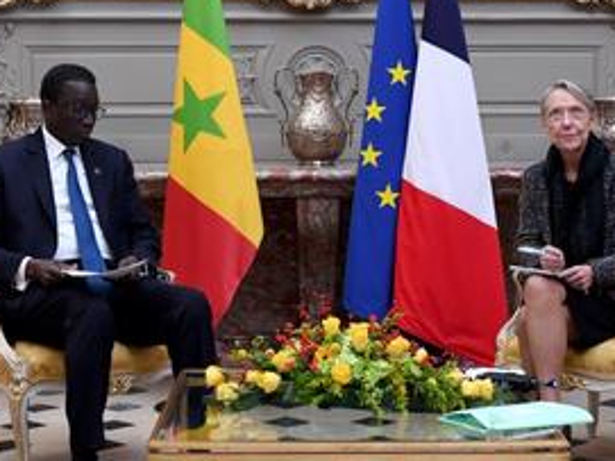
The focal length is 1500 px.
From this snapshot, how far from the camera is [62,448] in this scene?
5690 millimetres

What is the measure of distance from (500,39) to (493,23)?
0.29 feet

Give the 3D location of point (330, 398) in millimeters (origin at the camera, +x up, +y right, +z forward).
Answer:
(-467, 63, 4195)

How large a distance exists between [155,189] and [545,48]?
2136mm

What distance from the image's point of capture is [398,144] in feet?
20.1

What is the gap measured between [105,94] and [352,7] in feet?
4.28

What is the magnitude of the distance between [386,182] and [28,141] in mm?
1529

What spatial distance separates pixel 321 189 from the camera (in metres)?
6.94

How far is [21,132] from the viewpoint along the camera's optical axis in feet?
22.7

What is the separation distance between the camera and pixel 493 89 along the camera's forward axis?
24.8 ft

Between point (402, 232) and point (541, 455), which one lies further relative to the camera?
point (402, 232)

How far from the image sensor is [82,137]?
5382mm

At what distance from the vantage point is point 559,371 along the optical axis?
5.08m

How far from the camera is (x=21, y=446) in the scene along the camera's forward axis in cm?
512

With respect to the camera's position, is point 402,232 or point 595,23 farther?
point 595,23

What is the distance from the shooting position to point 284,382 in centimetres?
432

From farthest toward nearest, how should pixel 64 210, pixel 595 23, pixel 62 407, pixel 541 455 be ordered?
pixel 595 23
pixel 62 407
pixel 64 210
pixel 541 455

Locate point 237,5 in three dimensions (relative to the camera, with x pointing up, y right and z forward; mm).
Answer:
(1116, -350, 7414)

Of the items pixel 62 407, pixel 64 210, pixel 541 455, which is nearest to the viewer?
pixel 541 455

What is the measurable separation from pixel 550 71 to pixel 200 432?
13.5ft

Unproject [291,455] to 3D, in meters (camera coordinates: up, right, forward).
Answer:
(-0.57, -0.04, 3.81)

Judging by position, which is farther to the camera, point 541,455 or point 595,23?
point 595,23

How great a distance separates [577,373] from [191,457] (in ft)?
5.84
